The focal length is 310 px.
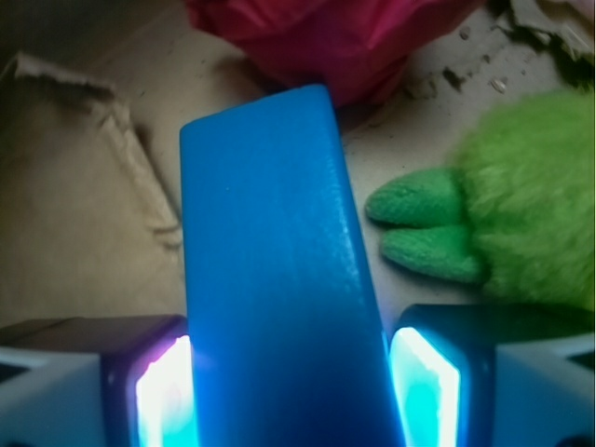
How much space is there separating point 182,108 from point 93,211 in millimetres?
45

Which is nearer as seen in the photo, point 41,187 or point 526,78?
point 526,78

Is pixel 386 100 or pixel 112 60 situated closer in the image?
pixel 386 100

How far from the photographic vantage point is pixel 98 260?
95 millimetres

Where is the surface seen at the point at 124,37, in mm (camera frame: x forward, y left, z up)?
(114, 62, 74)

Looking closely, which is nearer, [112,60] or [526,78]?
[526,78]

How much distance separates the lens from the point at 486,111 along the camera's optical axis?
0.084 m

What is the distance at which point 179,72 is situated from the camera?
105mm

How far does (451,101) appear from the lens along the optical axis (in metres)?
0.086

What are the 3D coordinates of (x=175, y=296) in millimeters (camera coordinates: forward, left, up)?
(88, 31, -20)

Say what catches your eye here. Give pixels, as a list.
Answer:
- green toy [503, 205]
- blue block [269, 252]
- red cloth [326, 38]

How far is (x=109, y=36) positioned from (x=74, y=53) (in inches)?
0.67

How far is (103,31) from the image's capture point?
0.384 ft

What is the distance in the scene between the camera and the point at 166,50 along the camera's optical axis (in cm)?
10.9

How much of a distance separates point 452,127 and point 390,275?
0.149ft

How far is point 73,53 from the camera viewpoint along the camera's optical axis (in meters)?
0.117

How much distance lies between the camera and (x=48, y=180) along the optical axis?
0.345 ft
